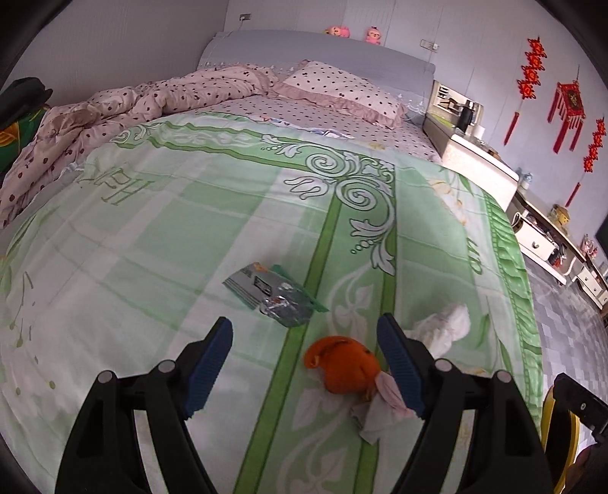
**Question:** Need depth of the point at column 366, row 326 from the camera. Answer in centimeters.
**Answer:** approximately 22.1 cm

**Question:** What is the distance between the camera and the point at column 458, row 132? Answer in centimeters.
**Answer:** approximately 110.8 cm

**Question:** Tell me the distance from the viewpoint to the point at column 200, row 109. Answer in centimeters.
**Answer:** approximately 86.8 cm

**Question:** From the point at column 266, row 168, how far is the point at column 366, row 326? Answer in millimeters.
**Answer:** approximately 289 mm

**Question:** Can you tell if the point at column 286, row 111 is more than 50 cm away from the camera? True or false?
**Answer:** true

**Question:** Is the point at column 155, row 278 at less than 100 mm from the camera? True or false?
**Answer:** false

